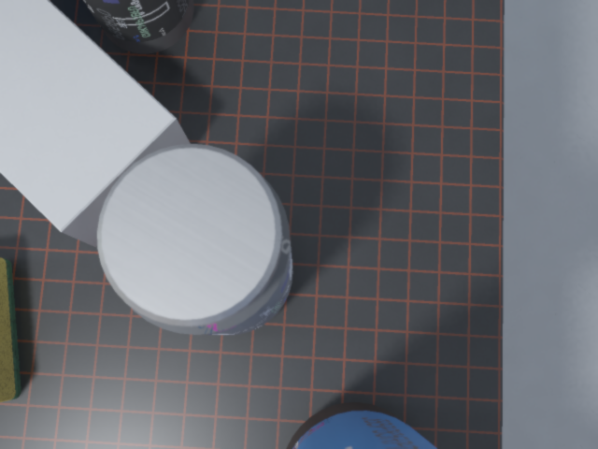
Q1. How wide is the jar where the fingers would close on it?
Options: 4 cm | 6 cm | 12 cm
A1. 6 cm

